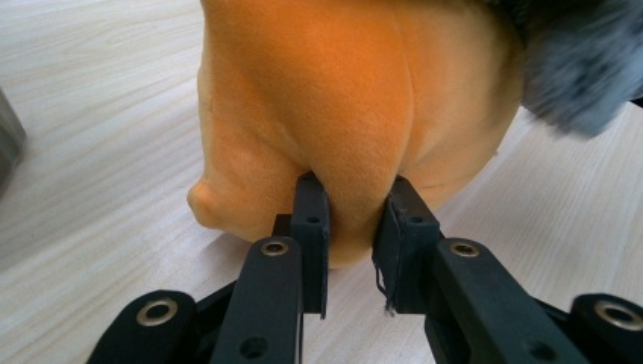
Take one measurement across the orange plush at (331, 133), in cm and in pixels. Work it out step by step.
Actual size: about 10.3 cm
Edges: (202, 133), (502, 133)
Apparent size = 502 - 202 = 300 px
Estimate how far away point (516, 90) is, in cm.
10.5
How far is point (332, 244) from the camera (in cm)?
10.2
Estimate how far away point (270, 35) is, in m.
0.09
